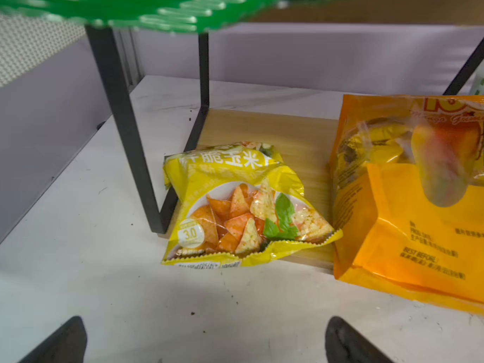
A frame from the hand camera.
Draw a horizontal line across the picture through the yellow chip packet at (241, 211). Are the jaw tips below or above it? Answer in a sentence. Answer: The jaw tips appear below the yellow chip packet at (241, 211) in the picture.
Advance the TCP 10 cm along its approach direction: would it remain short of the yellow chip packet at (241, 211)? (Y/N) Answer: N
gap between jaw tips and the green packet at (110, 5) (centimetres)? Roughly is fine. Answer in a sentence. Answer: From the end effector fingertips to the green packet at (110, 5) it is 10 cm.
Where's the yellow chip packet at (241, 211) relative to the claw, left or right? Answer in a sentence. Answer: With respect to the fingers, the yellow chip packet at (241, 211) is located on the right.
